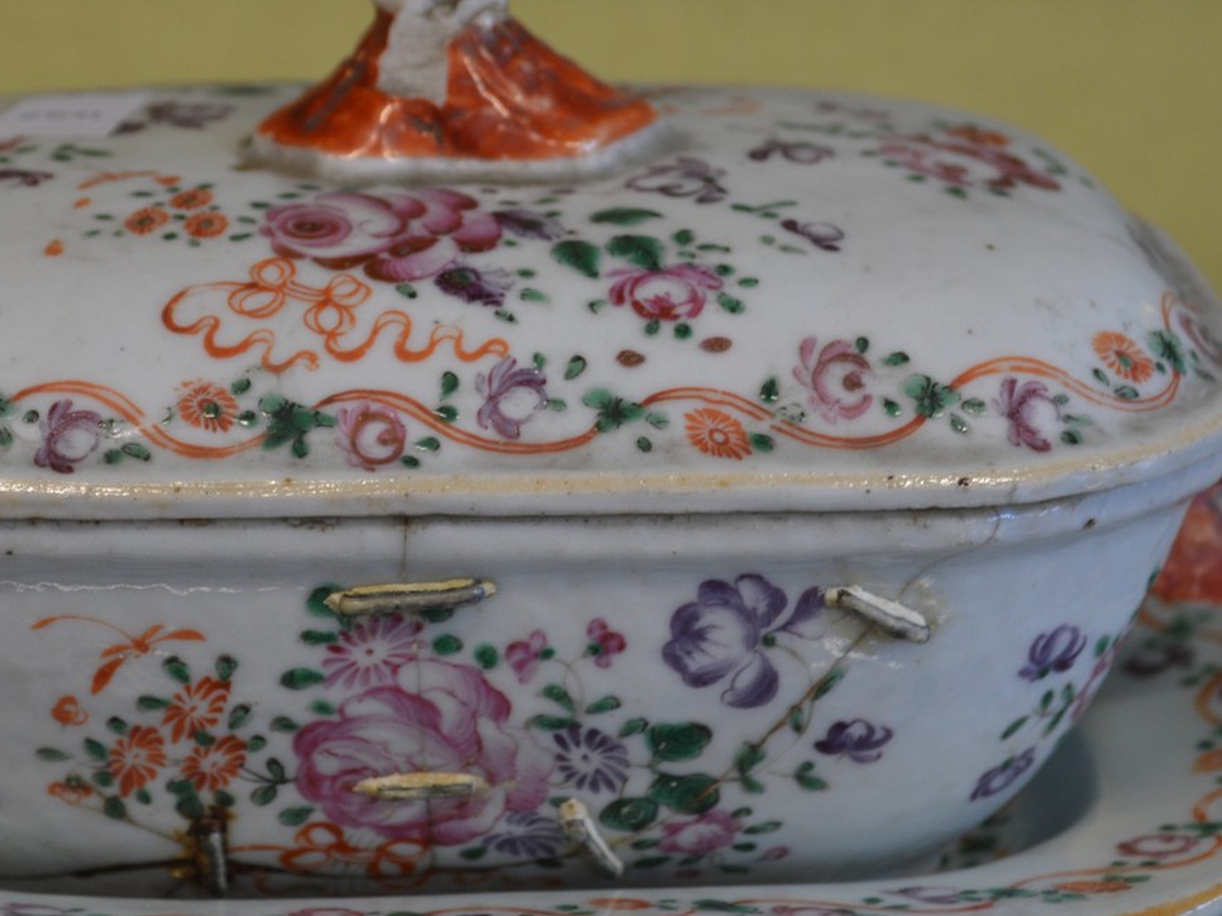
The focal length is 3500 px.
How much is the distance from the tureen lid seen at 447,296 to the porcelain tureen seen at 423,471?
Looks like 2.3 cm.
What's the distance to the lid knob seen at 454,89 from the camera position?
41.5 cm or so.
